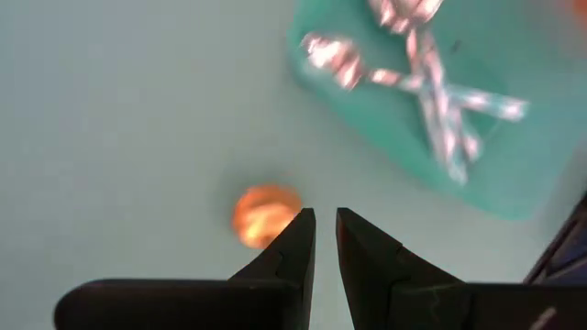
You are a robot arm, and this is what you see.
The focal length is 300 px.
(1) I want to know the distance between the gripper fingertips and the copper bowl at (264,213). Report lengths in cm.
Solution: around 11.1 cm
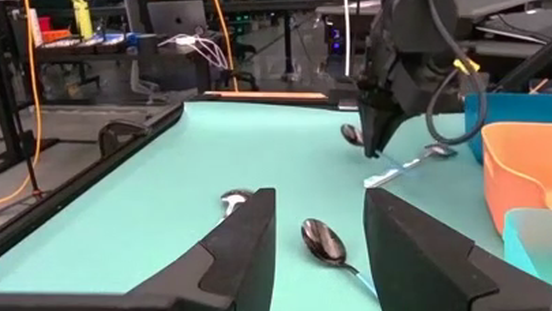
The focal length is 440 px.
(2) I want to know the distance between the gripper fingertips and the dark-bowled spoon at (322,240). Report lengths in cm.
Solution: around 30.1 cm
